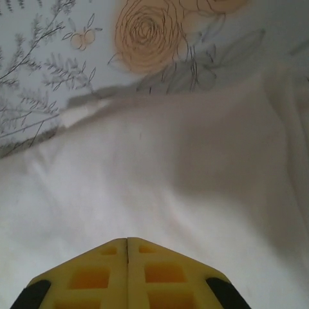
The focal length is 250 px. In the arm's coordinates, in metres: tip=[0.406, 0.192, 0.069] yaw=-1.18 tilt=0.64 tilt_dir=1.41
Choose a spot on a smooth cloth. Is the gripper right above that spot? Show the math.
Smooth cloth: pixel (161, 167)
Where the gripper would land: (172, 213)
Offset right in the picture ≈ -0.006 m
Offset up in the picture ≈ 0.024 m
Picture right, in the arm's axes = (cos(yaw), sin(yaw)) = (cos(-1.18), sin(-1.18)) = (0.381, -0.925)
Picture up, in the arm's axes = (-sin(yaw), cos(yaw)) = (0.925, 0.381)
Move = offset right × picture right + offset up × picture up = -0.006 × (0.381, -0.925) + 0.024 × (0.925, 0.381) = (0.020, 0.015) m
Target = tip + move = (0.406, 0.192) + (0.020, 0.015) = (0.426, 0.207) m
Length of the move = √(0.020² + 0.015²) = 0.025 m
Lined up (within 0.02 m)? 0.025 ≥ 0.02, so no
